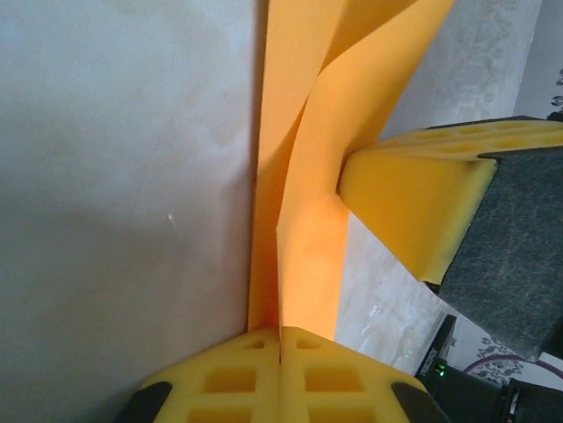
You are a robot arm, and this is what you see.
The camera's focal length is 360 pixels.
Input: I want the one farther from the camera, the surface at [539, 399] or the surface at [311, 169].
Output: the surface at [539, 399]
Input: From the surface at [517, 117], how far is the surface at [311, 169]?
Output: 9.1 centimeters
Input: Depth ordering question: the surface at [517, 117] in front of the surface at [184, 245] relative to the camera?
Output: no
